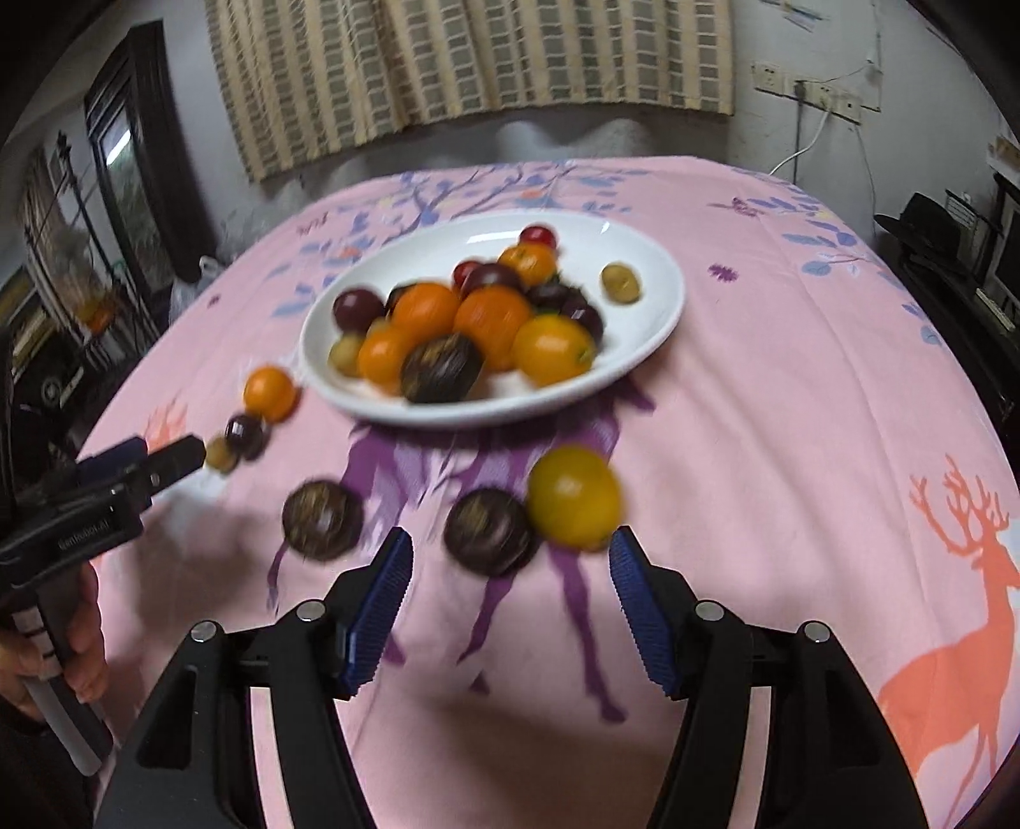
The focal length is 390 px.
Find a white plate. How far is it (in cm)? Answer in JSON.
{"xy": [593, 243], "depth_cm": 28.8}
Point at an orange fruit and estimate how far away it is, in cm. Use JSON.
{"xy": [271, 393], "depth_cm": 21.9}
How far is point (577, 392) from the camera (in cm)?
16.5
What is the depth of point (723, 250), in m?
0.296
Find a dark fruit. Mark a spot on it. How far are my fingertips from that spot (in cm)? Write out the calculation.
Where the fingertips would meet: at (515, 542), depth ~ 12.9 cm
Dark fruit: at (490, 536), depth ~ 13.8 cm
Forward = object depth - fingertip depth = 13.8 - 12.9 = 0.9 cm
Right of the fingertips ~ -0.9 cm
Down from the fingertips ~ 0.0 cm
Total distance = sqrt(forward**2 + right**2 + down**2) = sqrt(0.9**2 + (-0.9)**2 + 0.0**2) = 1.3 cm
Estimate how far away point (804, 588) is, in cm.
11.7
